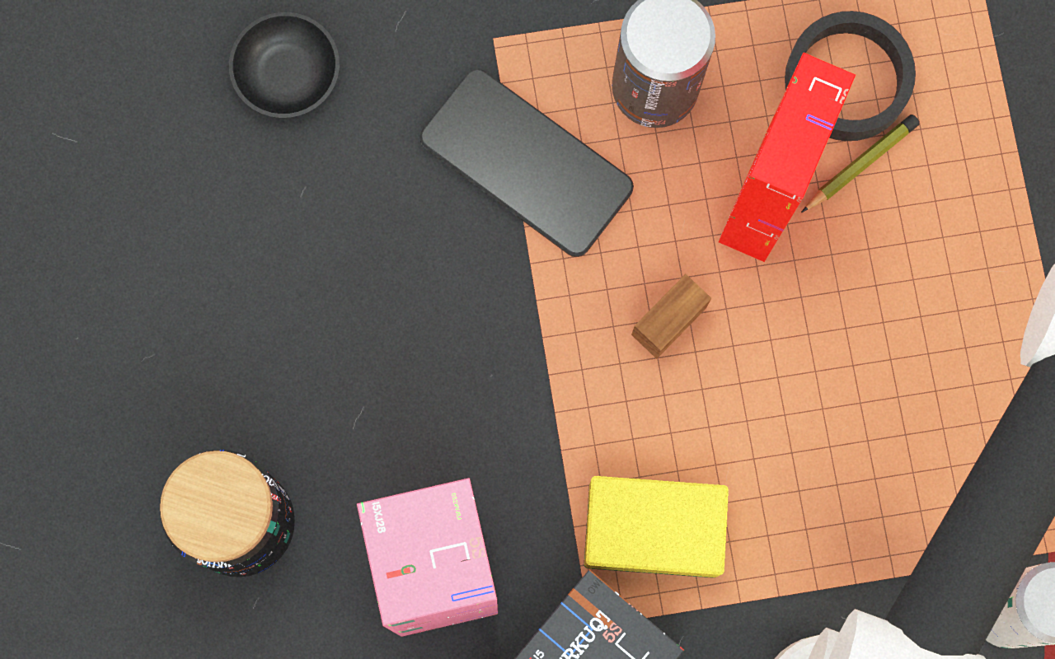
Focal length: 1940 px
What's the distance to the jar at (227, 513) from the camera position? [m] approximately 1.28 meters
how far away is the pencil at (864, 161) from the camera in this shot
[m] approximately 1.45 meters
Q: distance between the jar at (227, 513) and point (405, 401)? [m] approximately 0.19 meters
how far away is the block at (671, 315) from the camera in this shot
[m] approximately 1.40 meters
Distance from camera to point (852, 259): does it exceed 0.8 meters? yes
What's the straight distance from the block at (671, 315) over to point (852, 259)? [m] approximately 0.15 meters
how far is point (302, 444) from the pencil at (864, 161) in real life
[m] approximately 0.47 meters
